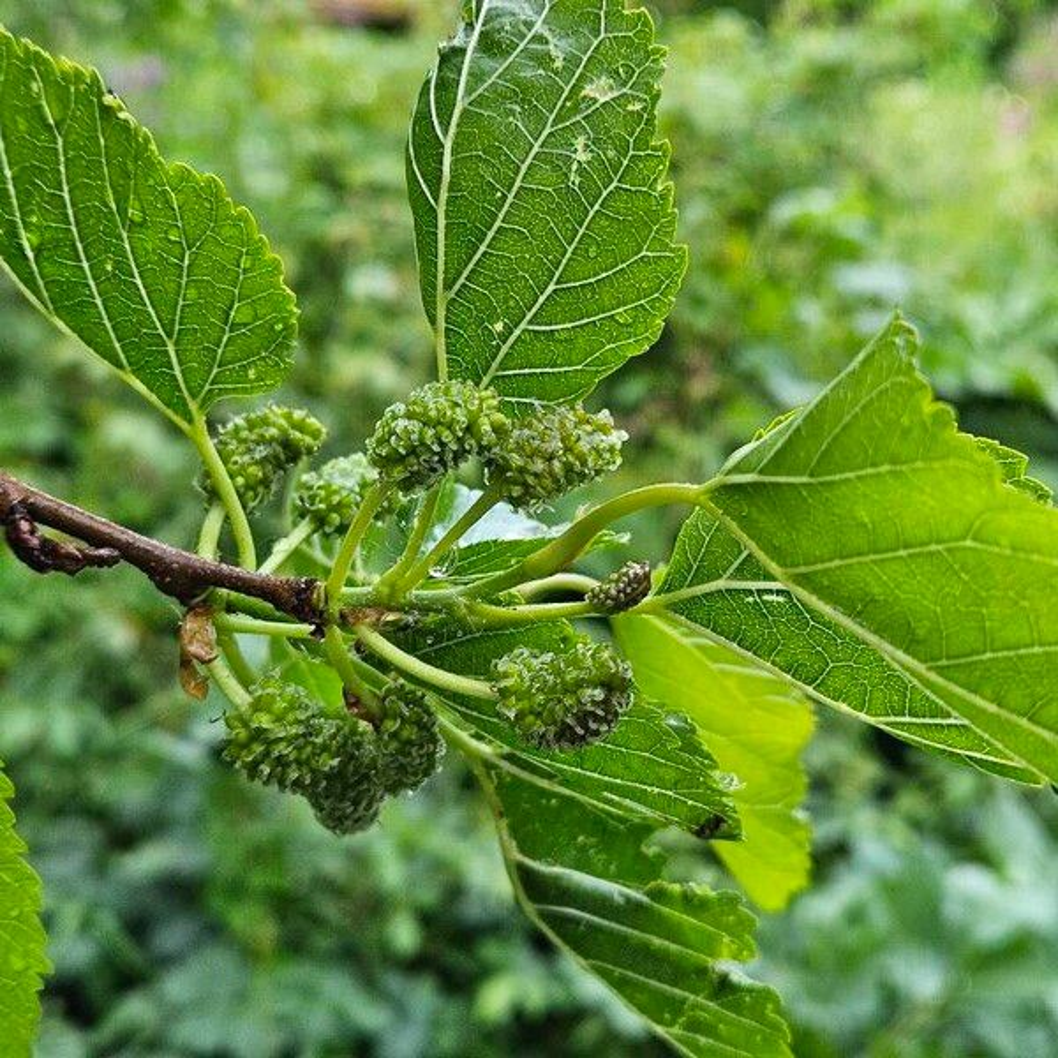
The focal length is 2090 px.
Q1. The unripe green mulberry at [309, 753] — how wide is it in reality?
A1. 11 millimetres

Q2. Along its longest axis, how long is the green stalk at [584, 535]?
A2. 30 millimetres

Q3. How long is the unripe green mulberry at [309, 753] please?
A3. 21 millimetres

